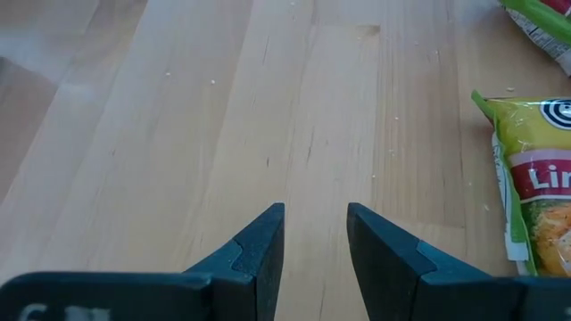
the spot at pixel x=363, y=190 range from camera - 15.9 centimeters
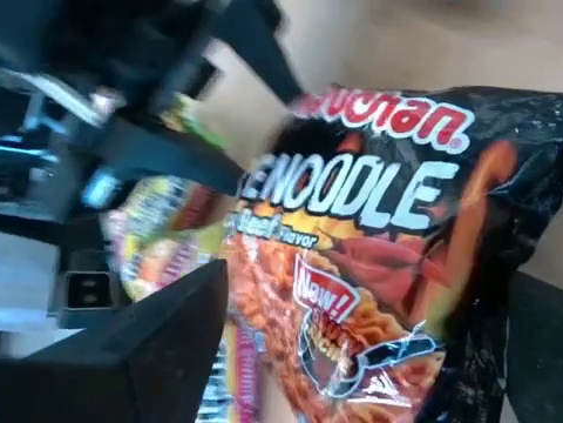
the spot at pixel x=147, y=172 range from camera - 19.4 centimeters
